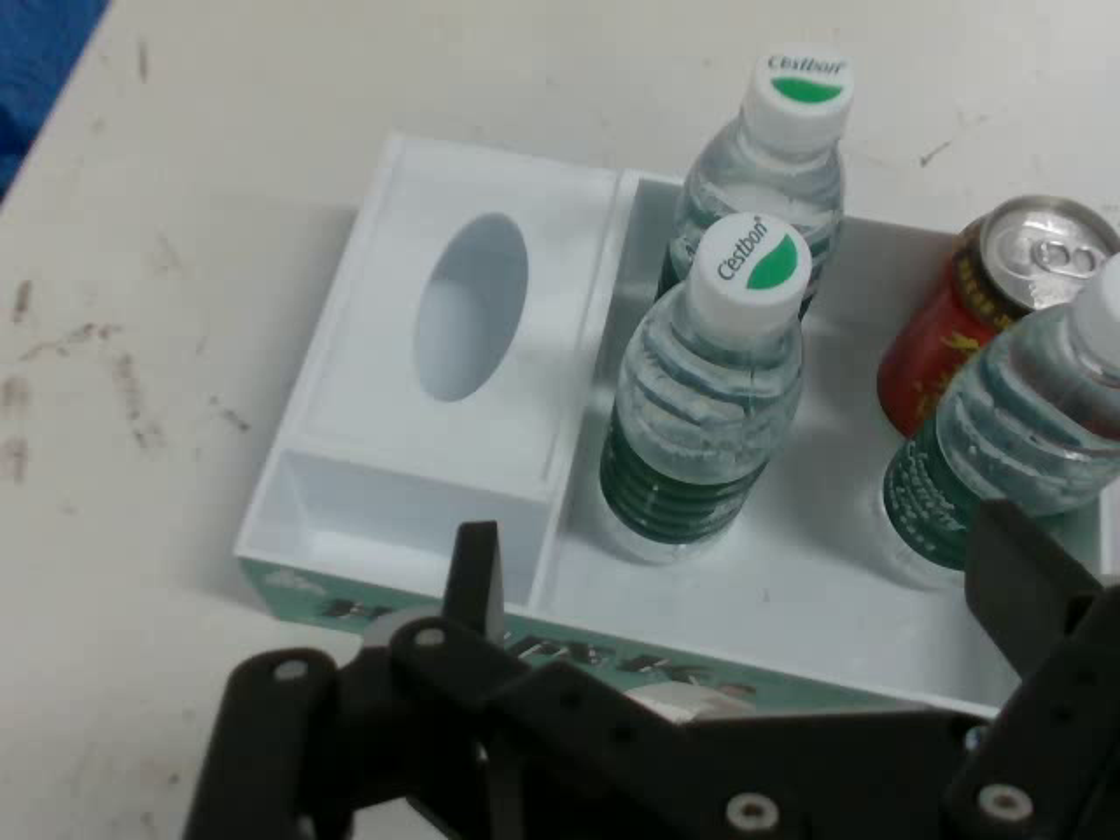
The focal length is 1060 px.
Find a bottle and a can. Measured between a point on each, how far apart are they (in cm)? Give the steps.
Bottle: pixel (709, 380), depth ~ 31.3 cm
Can: pixel (1028, 254), depth ~ 38.1 cm
Gap in the image plane ~ 13.1 cm
Depth gap = 38.1 - 31.3 = 6.8 cm
Total distance = sqrt(gap in the image plane**2 + depth gap**2) = sqrt(13.1**2 + 6.8**2) = 14.8 cm
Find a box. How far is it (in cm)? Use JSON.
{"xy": [492, 293], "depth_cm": 42.6}
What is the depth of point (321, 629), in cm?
42.5
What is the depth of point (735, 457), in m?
0.34
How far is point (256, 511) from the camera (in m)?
0.37
